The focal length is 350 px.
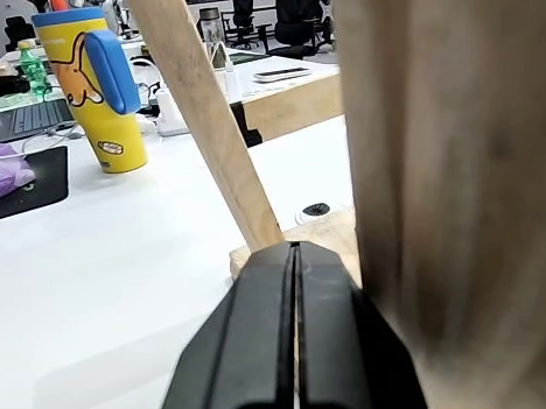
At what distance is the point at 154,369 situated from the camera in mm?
225

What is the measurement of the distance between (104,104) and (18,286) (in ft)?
0.878

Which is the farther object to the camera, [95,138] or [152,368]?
[95,138]

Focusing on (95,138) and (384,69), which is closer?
(384,69)

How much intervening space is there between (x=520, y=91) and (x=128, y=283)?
314 millimetres

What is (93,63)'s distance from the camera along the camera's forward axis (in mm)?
465

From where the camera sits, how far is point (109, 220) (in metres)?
0.416

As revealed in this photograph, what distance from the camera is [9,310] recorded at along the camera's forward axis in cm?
29.9

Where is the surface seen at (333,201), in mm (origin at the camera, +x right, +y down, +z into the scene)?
(66, -3, 382)

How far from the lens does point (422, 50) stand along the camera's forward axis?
0.197 ft

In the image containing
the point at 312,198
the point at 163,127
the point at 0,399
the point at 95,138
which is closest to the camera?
the point at 0,399

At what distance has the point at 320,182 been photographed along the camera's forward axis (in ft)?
1.403

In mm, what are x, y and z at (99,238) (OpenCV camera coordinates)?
(-183, 37, 383)

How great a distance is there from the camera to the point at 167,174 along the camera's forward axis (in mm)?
518

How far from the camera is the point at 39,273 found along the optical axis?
34.1 centimetres

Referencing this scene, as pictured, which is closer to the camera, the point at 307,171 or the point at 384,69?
the point at 384,69

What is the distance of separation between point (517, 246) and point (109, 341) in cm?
26.5

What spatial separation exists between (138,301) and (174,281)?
3.2 centimetres

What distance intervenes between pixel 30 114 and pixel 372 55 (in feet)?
3.515

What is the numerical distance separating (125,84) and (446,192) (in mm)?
487

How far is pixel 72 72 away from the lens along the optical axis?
476mm

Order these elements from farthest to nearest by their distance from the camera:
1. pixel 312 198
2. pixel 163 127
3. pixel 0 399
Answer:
pixel 163 127 > pixel 312 198 > pixel 0 399

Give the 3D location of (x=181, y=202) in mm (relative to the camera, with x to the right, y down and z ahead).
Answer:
(-109, -2, 431)
